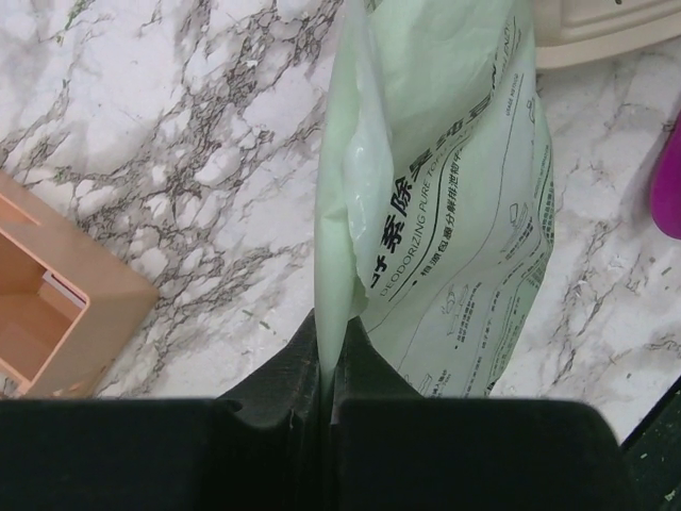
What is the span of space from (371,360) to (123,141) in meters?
0.340

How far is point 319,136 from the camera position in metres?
0.354

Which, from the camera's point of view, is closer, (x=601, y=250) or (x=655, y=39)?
(x=655, y=39)

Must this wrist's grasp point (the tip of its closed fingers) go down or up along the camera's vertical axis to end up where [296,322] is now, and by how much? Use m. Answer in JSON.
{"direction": "down", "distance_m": 0.030}

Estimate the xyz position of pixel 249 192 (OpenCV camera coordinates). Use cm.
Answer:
(-6.9, -4.8, 35.7)

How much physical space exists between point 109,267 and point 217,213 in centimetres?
8.6

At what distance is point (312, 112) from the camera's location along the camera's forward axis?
355mm

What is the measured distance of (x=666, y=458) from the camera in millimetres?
325

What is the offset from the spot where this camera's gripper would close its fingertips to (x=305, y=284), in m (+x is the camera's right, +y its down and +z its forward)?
(-0.024, 0.002, 0.202)

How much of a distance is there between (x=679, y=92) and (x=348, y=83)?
34.9cm

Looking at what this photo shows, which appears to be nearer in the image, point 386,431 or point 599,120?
point 386,431

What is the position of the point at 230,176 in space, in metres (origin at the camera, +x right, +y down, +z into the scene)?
(-0.085, -0.061, 0.359)

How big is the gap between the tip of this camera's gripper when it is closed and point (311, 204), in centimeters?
21.3

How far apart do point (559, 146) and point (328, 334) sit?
0.302m

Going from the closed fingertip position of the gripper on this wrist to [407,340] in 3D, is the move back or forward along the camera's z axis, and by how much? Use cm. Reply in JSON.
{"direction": "forward", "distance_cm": 3.1}

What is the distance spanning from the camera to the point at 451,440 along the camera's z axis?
32 millimetres

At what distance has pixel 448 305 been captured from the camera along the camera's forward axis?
0.192 metres

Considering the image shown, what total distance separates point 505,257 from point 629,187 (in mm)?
195

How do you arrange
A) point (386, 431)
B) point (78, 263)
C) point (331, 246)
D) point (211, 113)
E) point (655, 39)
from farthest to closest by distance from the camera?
1. point (211, 113)
2. point (78, 263)
3. point (655, 39)
4. point (331, 246)
5. point (386, 431)

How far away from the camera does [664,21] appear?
0.823ft

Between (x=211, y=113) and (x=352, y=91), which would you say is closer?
(x=352, y=91)

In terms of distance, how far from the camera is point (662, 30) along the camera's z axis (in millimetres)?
253

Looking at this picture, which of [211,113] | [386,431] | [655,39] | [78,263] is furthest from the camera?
[211,113]

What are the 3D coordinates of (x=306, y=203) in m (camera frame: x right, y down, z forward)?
(-0.025, -0.039, 0.353)

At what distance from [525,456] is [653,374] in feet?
1.232

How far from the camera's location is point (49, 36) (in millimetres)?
375

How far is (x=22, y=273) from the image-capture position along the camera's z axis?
33.8cm
